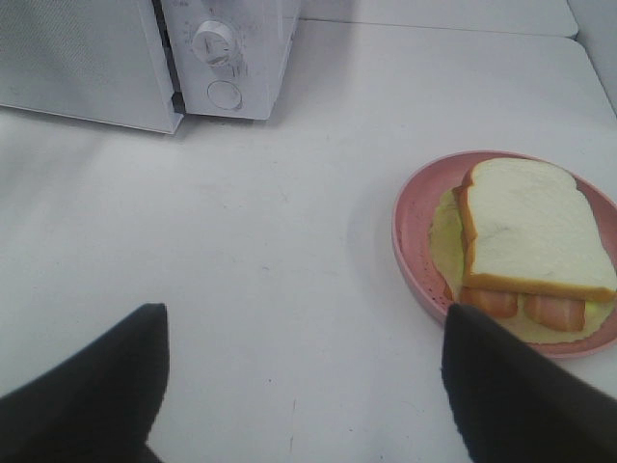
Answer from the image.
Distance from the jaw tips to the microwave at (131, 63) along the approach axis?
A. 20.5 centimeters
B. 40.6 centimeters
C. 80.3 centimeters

B.

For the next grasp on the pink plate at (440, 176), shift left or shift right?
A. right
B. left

A.

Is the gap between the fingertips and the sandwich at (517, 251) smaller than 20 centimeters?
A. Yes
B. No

B.

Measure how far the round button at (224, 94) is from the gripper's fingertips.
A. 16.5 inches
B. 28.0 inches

A.

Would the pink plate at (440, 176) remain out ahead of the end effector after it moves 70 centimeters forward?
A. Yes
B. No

B.

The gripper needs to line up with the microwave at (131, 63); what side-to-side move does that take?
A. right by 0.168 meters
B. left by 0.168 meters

B.

